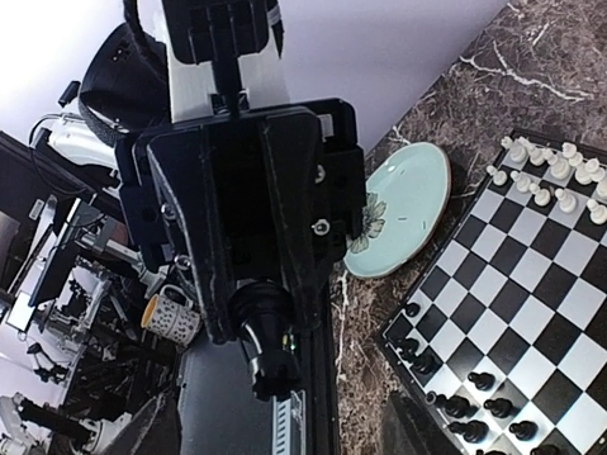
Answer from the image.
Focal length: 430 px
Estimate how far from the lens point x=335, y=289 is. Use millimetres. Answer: 614 mm.
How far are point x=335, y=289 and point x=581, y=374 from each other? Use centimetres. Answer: 39.0 cm.
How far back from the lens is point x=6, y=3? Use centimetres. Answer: 55.8 cm.
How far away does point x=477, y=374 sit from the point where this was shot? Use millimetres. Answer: 317 mm.
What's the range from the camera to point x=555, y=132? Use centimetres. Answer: 39.6 cm.
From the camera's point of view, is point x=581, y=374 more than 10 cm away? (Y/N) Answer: Y.
